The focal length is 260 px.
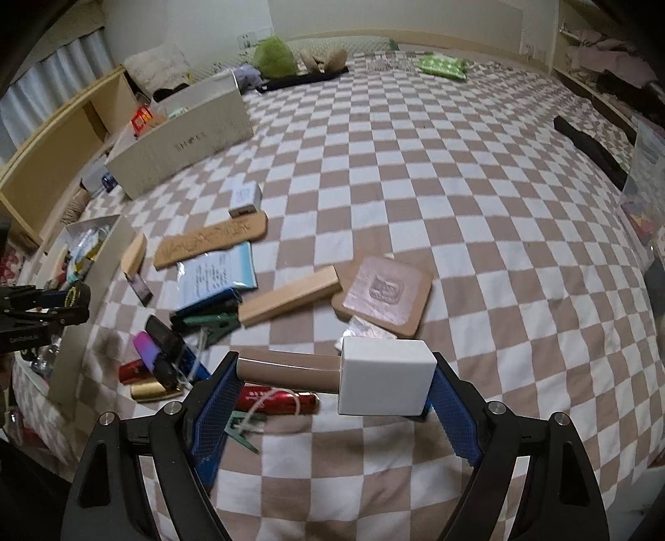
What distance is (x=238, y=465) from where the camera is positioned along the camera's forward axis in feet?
0.521

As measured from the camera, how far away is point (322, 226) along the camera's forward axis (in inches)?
10.74

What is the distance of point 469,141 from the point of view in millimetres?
335

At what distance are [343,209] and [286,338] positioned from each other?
15.7 centimetres

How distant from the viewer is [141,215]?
36.1 centimetres

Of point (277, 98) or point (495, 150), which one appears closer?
point (495, 150)

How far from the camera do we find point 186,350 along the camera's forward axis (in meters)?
0.210

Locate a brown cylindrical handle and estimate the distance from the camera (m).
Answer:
[289,369], 0.098 m

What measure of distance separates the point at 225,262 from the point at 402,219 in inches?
7.60

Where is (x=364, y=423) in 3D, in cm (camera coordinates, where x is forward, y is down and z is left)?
(17.2, 10.2, -2.2)

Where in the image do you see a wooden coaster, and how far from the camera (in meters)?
(385, 294), 0.209 meters

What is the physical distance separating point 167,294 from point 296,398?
203 mm

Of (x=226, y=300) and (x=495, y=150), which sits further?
(x=495, y=150)

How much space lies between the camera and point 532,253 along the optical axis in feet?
0.728

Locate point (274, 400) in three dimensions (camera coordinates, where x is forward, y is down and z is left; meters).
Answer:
(0.180, 0.088, 0.047)

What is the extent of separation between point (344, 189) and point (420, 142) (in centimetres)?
16.8

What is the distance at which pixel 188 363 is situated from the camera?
0.204m

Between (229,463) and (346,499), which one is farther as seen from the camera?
(229,463)

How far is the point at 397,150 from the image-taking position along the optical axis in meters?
0.335
